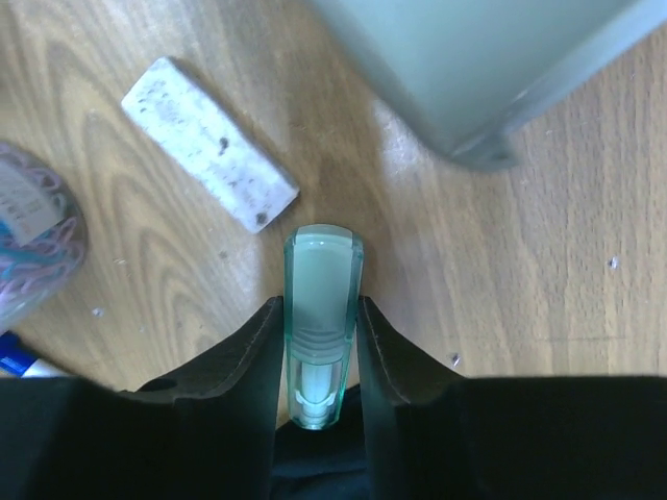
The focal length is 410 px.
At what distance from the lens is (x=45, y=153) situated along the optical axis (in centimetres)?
13.2

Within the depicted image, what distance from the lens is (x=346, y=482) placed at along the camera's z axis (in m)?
0.161

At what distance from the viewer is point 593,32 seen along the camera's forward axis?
0.391 feet

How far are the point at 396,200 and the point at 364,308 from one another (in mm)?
39

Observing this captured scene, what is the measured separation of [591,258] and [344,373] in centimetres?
10.0

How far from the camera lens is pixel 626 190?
13.8cm

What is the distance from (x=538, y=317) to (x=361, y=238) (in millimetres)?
77

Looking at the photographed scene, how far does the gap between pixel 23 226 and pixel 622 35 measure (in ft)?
0.598

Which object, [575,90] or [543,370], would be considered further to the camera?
[543,370]

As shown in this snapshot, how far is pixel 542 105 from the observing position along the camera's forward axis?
0.128 m

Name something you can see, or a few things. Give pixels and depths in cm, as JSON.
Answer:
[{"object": "pale green marker", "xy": [323, 281], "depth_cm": 13.1}, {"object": "grey eraser", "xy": [208, 141], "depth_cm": 12.0}]

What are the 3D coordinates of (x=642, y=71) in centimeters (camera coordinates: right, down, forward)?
(9.4, -5.5, 12.4)

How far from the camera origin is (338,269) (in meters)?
0.130

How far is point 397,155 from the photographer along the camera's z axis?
0.133 m

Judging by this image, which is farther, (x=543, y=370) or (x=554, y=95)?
(x=543, y=370)

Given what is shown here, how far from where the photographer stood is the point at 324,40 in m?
0.120

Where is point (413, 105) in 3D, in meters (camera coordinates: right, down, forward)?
(0.024, -0.046, 0.127)

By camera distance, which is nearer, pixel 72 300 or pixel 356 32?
pixel 356 32
